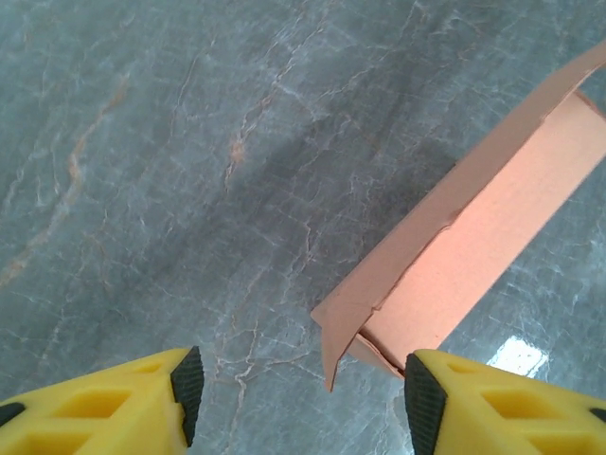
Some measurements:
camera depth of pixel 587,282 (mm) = 252
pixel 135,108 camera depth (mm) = 271
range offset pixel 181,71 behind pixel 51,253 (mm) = 39
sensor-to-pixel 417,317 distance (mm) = 141
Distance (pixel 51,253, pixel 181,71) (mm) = 159
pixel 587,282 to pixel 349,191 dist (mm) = 173
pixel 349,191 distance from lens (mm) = 262
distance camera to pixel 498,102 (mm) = 286
